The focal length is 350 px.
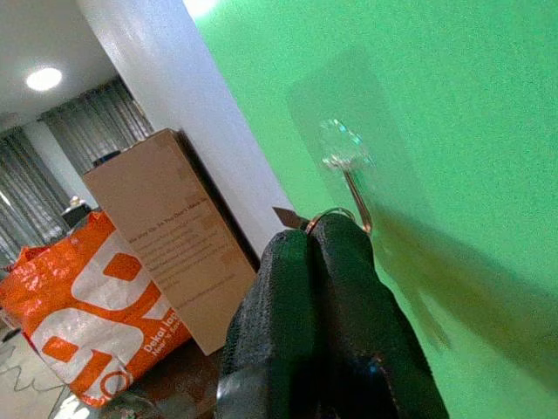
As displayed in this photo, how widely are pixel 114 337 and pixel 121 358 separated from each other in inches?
1.74

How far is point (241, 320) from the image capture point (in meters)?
0.067

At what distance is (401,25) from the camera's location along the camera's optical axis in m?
0.063

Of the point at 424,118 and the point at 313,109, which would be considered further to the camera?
the point at 313,109

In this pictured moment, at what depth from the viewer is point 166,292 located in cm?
61.6

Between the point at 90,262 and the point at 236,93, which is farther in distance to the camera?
the point at 90,262

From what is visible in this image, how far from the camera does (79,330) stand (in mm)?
661

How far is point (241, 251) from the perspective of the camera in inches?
24.13

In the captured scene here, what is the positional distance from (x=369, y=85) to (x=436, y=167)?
2.3 centimetres

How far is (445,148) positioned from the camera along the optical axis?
6.9 cm

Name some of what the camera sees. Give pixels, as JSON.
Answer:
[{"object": "clear stick-on hook", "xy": [347, 166]}, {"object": "key ring", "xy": [312, 224]}]

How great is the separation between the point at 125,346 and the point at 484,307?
0.729m

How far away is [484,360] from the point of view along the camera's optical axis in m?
0.091

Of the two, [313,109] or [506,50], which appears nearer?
[506,50]

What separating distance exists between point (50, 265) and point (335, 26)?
728mm

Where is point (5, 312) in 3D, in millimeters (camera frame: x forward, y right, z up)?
(685, -532, -203)

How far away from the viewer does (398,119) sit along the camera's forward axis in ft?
0.248

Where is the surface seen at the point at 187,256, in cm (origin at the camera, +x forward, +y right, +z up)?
(60.3, -15.5, -8.1)
